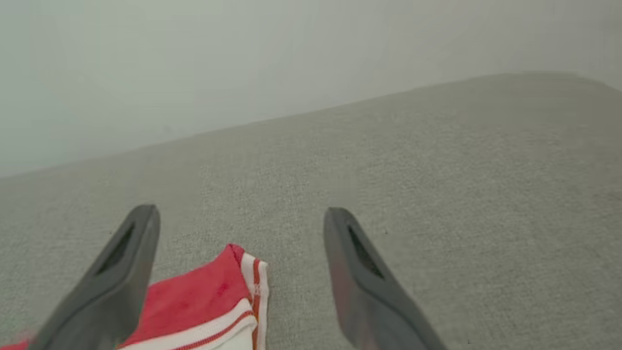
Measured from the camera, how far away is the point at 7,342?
0.719 feet

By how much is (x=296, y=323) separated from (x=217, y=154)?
0.663 ft

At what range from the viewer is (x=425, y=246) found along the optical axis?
0.247 m

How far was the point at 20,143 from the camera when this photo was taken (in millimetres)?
670

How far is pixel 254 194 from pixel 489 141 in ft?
0.591

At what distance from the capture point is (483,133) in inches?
13.67

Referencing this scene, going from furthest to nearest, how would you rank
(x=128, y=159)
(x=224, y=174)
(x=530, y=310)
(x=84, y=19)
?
1. (x=84, y=19)
2. (x=128, y=159)
3. (x=224, y=174)
4. (x=530, y=310)

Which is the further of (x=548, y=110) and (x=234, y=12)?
(x=234, y=12)

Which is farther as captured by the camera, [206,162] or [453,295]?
[206,162]

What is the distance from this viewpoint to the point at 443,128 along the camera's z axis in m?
0.362

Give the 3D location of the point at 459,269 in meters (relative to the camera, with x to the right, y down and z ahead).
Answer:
(0.075, 0.049, 0.232)

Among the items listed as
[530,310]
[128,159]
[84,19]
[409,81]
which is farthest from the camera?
[409,81]

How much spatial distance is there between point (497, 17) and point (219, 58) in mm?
440

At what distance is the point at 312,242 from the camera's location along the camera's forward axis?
0.261 meters

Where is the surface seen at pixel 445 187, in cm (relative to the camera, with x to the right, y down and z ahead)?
(8.6, 0.8, 29.2)

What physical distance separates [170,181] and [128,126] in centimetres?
40.4

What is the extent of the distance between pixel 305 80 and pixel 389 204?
456 millimetres

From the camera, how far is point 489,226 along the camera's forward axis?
0.259 m

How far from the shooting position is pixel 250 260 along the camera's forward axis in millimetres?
236

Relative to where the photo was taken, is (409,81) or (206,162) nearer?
(206,162)

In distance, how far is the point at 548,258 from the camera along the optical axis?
0.237 metres

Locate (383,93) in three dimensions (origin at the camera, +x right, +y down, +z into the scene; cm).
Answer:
(11.9, -13.8, 73.6)

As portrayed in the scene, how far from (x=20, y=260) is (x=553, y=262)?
33.5 centimetres
